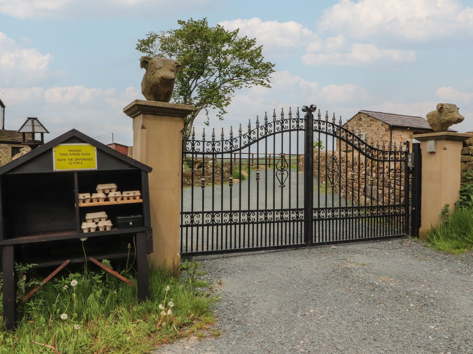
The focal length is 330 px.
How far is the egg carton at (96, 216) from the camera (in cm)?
322.9
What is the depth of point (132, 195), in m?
3.354
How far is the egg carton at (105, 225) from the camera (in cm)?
319.9
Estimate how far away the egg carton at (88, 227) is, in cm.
311.9
